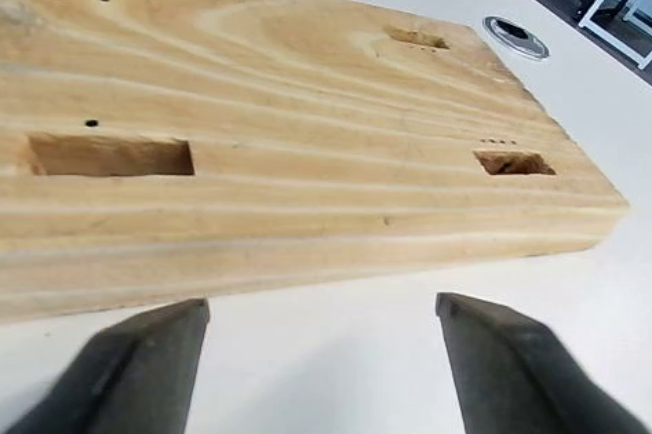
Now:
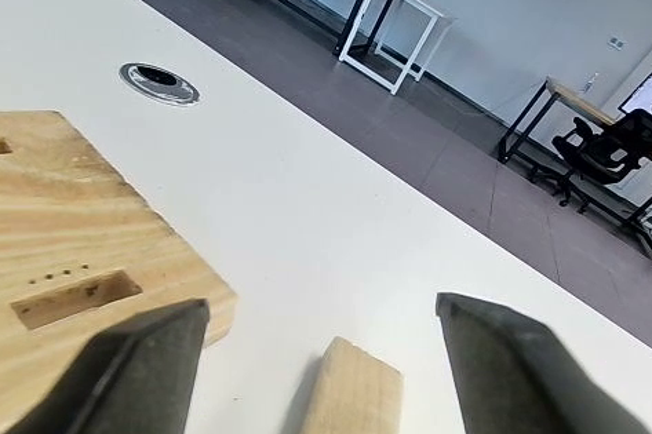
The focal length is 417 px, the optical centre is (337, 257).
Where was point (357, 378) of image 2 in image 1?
out of view
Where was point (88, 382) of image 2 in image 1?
on the gripper
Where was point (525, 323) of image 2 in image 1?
on the gripper
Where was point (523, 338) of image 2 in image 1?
on the gripper
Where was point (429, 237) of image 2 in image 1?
out of view
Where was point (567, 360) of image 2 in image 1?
on the gripper
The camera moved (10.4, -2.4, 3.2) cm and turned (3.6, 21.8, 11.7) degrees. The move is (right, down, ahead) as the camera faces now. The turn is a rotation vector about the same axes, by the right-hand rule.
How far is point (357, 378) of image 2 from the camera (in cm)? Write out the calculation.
Match in image 1: out of view, so can't triangulate
Estimated depth ~ 16.6 cm
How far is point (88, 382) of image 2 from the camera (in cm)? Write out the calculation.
Match in image 1: it moves with the camera, so can't triangulate
Estimated depth ~ 6.2 cm
